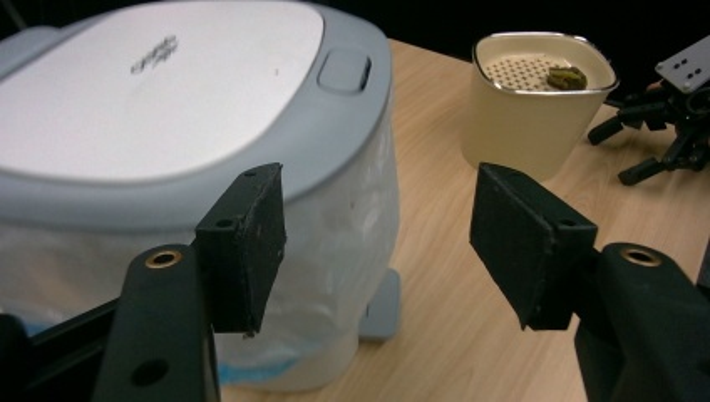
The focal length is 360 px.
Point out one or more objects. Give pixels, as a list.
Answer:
- bin (169,86)

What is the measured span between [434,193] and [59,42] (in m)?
0.376

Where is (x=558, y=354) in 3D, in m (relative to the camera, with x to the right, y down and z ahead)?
(0.178, 0.134, 0.316)

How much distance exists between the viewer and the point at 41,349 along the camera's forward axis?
0.211 ft

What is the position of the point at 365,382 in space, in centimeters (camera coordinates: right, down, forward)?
(0.9, 15.5, 31.0)

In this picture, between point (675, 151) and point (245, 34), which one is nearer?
point (245, 34)

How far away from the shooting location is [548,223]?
0.077 metres

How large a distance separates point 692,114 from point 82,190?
1.798ft

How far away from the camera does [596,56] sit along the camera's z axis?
41.0cm

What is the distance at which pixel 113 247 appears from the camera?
128 millimetres

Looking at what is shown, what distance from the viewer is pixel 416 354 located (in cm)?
32.4

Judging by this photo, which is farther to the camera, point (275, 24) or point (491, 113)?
point (491, 113)

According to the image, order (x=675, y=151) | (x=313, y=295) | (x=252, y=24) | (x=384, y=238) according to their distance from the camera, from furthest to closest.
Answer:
(x=675, y=151) → (x=252, y=24) → (x=384, y=238) → (x=313, y=295)

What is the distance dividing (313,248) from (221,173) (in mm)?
45

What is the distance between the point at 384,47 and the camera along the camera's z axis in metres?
0.189

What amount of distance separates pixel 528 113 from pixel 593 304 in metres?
0.357

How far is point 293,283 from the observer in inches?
5.91

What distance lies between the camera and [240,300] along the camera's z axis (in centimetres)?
7.9
